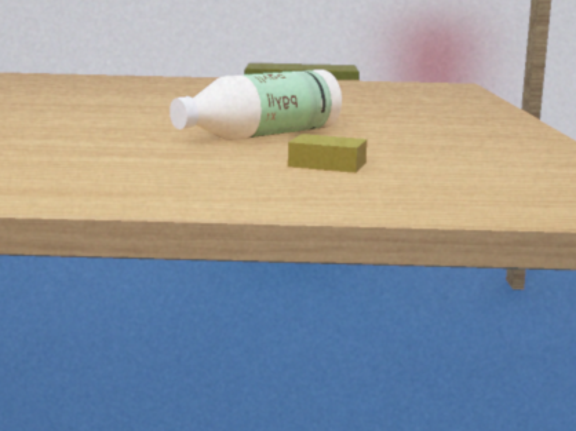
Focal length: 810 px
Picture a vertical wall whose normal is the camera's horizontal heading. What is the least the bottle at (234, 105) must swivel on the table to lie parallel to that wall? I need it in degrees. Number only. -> 41
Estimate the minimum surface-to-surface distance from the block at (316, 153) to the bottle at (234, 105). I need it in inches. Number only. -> 3.0
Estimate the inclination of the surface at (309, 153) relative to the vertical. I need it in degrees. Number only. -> 0
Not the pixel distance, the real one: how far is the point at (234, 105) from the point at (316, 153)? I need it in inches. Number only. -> 5.1
